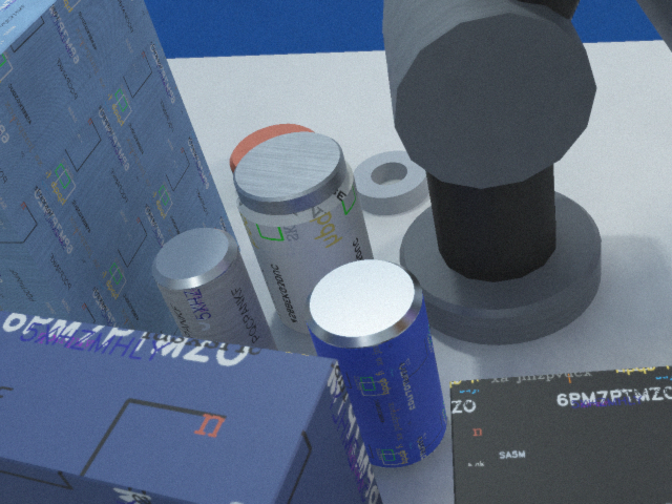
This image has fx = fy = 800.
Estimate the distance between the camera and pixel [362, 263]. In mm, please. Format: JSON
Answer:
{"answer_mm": 455}
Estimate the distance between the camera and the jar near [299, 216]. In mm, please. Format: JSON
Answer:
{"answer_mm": 512}
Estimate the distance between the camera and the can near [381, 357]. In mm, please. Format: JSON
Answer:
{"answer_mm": 420}
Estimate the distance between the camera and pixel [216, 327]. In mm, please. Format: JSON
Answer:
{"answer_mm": 481}
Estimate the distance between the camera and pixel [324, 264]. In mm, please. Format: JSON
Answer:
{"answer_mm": 537}
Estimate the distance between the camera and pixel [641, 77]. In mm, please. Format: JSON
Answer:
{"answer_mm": 747}
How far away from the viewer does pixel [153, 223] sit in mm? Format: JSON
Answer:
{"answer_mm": 548}
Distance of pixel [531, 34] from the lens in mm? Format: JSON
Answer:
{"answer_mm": 403}
